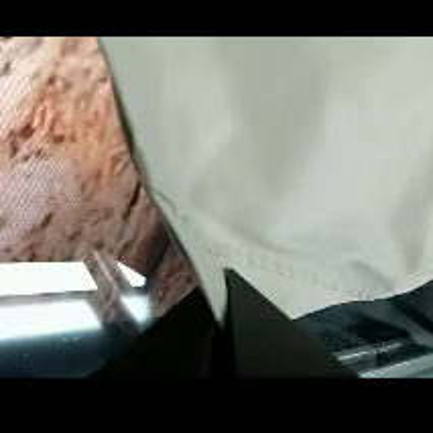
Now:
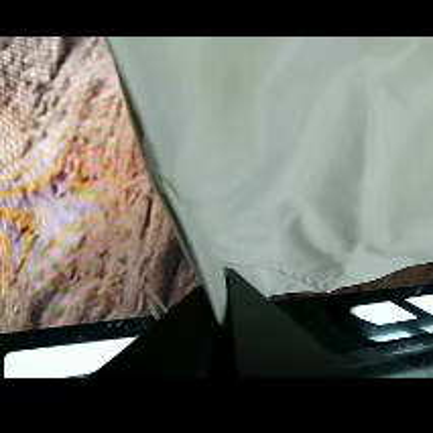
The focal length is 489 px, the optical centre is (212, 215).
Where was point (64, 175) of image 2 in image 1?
[30, 131]
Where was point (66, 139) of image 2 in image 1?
[39, 78]
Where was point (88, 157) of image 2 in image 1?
[67, 109]
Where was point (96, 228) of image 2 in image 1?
[67, 205]
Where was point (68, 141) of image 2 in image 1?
[41, 82]
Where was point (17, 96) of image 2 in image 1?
out of view
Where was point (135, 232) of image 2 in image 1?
[117, 211]
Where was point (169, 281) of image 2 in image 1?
[151, 272]
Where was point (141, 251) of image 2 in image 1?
[122, 234]
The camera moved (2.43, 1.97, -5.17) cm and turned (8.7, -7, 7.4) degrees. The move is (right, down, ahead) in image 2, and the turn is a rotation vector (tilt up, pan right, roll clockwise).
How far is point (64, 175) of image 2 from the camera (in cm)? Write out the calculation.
Same point in image 1: (30, 131)
Lens distortion: small
With the camera's turn undone = (30, 131) rotated by (-8.7, 7, -7.4) degrees = (93, 227)
Shift in y = 227 − 175 = 52 px
Pixels from centre = 227 − 215 = 12 px
Depth = (focal length × move down − pixels from centre × move ahead) ÷ shift = (489 × 1.97 − 12 × (-5.17)) ÷ 52 = (963.33 − (-62.04)) ÷ 52 = 1025.37 ÷ 52 = 19.7 cm
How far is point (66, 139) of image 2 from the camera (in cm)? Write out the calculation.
Same point in image 1: (39, 78)
Lens distortion: small
With the camera's turn undone = (39, 78) rotated by (-8.7, 7, -7.4) degrees = (97, 177)
Shift in y = 177 − 139 = 38 px
Pixels from centre = 177 − 215 = -38 px
Depth = (focal length × move down − pixels from centre × move ahead) ÷ shift = (489 × 1.97 − (-38) × (-5.17)) ÷ 38 = (963.33 − 196.46) ÷ 38 = 766.87 ÷ 38 = 20.2 cm
